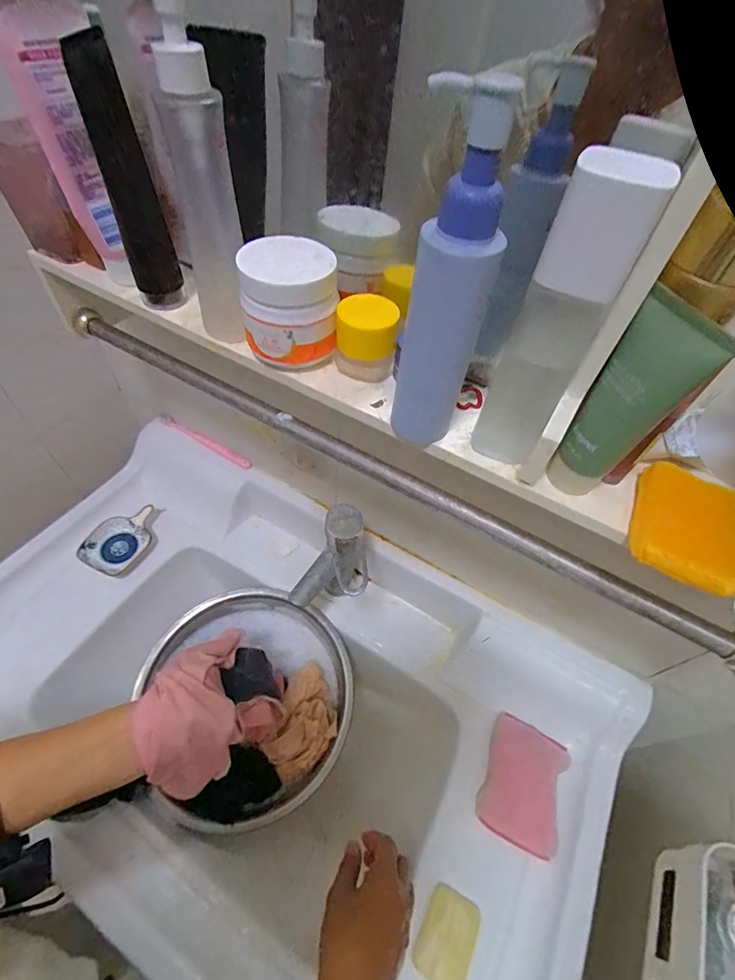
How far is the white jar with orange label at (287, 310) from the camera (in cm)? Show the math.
Edge pixels: (288, 235), (288, 370)
Actual span ~ 10.1 cm
Span in the image = 370 - 235 = 135 px
Focal length ~ 420 px
Depth = focal length * actual span / span in the image = 420 * 10.1 / 135 = 31.4 cm
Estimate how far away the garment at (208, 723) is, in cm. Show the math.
Edge pixels: (131, 734), (243, 635)
Actual span ~ 15.1 cm
Span in the image = sqrt((243 - 131)**2 + (734 - 635)**2) = 149 px
Depth = focal length * actual span / span in the image = 420 * 15.1 / 149 = 42.6 cm
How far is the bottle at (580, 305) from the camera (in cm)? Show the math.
Edge pixels: (638, 153), (480, 454)
Actual span ~ 18.2 cm
Span in the image = sqrt((638 - 480)**2 + (454 - 153)**2) = 340 px
Depth = focal length * actual span / span in the image = 420 * 18.2 / 340 = 22.5 cm
